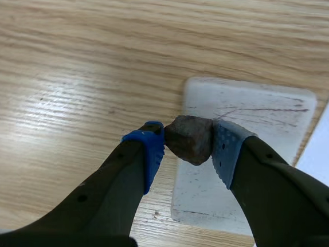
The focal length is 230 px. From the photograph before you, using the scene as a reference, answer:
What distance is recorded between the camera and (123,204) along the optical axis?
3.76 inches

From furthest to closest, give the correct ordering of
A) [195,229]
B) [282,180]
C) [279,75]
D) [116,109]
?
[195,229] → [116,109] → [279,75] → [282,180]

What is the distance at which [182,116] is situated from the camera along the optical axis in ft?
0.43

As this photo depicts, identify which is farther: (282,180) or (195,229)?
(195,229)

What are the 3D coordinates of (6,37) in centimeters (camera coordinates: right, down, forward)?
(-8.6, -4.7, 12.6)

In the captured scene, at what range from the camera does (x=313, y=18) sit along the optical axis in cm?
9.5

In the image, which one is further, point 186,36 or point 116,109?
point 116,109

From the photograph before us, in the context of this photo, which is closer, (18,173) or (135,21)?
(135,21)

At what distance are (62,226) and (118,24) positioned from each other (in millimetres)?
91

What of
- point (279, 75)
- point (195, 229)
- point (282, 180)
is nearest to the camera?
point (282, 180)

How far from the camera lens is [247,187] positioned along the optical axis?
10.5 cm

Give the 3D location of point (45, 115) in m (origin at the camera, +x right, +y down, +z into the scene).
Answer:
(-0.076, -0.005, 0.145)

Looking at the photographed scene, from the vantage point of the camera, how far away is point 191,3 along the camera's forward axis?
10.1 centimetres

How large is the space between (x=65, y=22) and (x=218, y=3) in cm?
7.5

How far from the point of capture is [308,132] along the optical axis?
11.8 cm

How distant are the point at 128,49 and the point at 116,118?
4.1 cm

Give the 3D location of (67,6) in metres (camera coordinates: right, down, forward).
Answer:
(-0.047, -0.057, 0.112)

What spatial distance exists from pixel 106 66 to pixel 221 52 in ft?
0.20

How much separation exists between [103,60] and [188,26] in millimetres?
47

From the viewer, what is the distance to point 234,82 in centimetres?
10.9

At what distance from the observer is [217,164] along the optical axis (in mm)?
132

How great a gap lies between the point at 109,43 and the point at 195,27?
44 mm

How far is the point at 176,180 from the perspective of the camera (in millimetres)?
134
